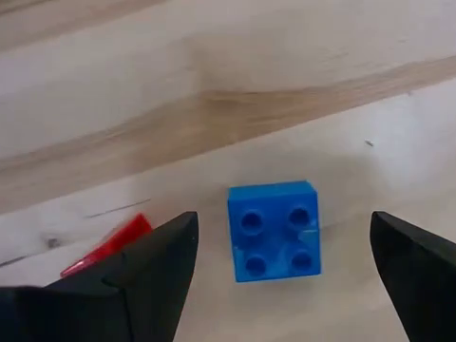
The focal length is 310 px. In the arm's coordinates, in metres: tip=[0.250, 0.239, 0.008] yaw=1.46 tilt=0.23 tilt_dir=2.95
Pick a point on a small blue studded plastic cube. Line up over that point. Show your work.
Small blue studded plastic cube: at (274, 231)
Spot straight below the gripper: (287, 227)
Error right in the image ~ -0.005 m
Error up in the image ~ -0.002 m
Image right, in the arm's axes = (cos(yaw), sin(yaw)) = (cos(1.46), sin(1.46)) = (0.111, 0.994)
Image up, in the arm's axes = (-sin(yaw), cos(yaw)) = (-0.994, 0.111)
Move = error right * image right + error up * image up = -0.005 * (0.111, 0.994) + (-0.002) * (-0.994, 0.111) = (0.001, -0.005) m
New position = tip + move = (0.250, 0.239) + (0.001, -0.005) = (0.251, 0.234) m
Length of the move = sqrt(0.001**2 + (-0.005)**2) = 0.005 m
Lined up before moving (within 0.02 m)? 0.005 < 0.02, so yes
